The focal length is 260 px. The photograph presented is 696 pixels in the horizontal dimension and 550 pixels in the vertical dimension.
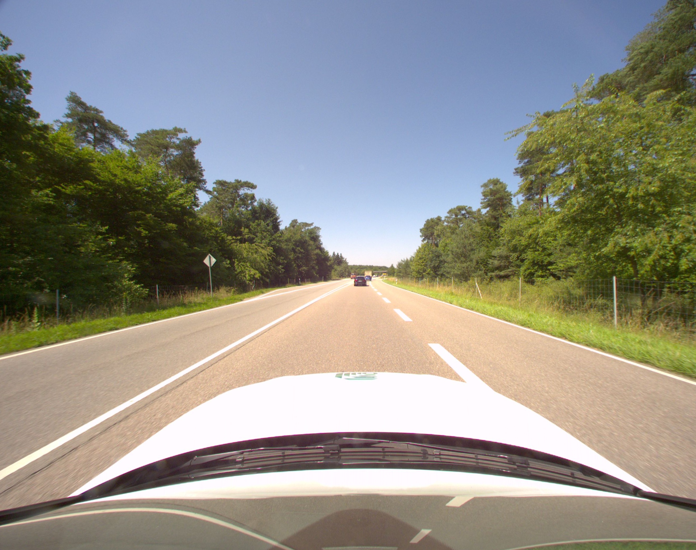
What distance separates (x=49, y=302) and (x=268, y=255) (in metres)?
27.0

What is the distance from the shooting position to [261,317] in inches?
380

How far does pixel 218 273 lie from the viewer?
22.3 metres

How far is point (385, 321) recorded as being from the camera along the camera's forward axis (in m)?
8.57

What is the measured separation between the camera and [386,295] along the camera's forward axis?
63.9 ft

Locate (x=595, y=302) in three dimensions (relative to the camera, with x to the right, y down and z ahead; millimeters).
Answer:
(8762, 1029, 9387)

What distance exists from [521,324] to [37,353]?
468 inches

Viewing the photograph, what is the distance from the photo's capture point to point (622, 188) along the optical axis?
315 inches

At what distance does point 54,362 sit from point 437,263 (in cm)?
4213

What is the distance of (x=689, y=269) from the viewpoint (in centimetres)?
740

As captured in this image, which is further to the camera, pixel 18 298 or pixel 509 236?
pixel 509 236

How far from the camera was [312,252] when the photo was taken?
221 ft

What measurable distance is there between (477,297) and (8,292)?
2207 cm

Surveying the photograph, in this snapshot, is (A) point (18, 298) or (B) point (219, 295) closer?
(A) point (18, 298)

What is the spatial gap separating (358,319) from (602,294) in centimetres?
1094

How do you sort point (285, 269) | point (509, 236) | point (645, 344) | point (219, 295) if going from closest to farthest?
point (645, 344) < point (219, 295) < point (509, 236) < point (285, 269)

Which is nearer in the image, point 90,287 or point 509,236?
point 90,287

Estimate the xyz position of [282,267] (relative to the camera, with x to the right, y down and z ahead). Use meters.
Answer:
(-12.72, -1.07, 47.09)

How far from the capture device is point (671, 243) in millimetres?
7601

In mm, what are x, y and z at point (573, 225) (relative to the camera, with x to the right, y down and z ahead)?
(8551, -1839, 10085)

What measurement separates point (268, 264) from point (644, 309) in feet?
117

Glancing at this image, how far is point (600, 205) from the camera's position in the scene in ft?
32.0

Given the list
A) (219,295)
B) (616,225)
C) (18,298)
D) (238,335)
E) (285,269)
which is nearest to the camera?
(238,335)
